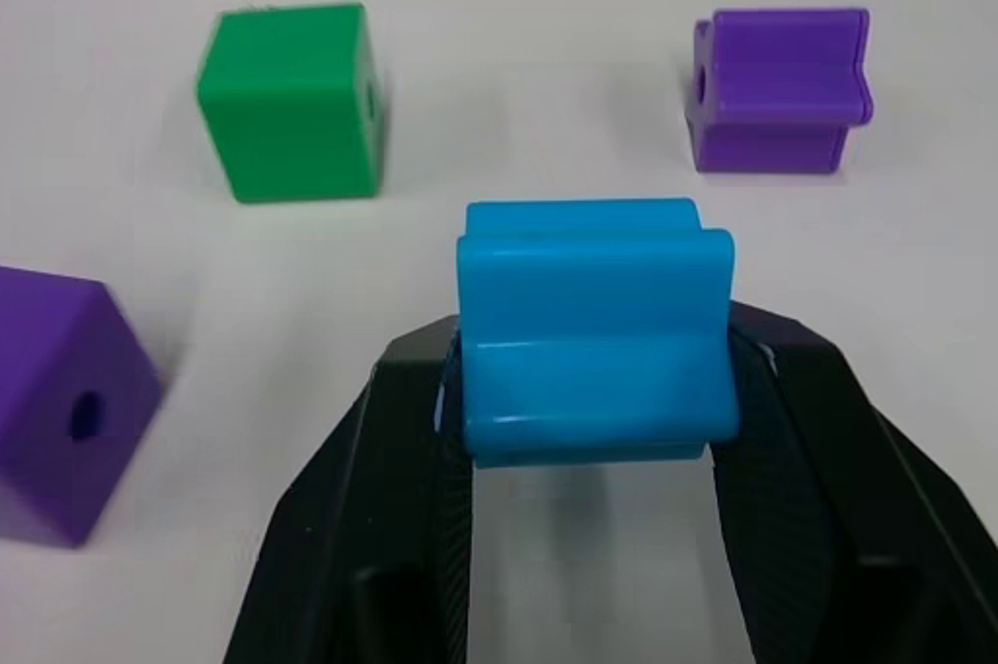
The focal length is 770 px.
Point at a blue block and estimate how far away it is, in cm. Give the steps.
Position in the image: (599, 326)
Edge pixels: (461, 336), (726, 325)
Size in the image = sqrt((726 - 461)^2 + (336 - 325)^2) = 265 px
Actual size ≈ 3.0 cm
Depth = focal length * actual size / size in the image = 770 * 3.0 / 265 = 8.7 cm
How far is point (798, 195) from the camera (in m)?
0.168
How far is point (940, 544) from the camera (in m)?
0.062
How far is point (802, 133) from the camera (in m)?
0.163
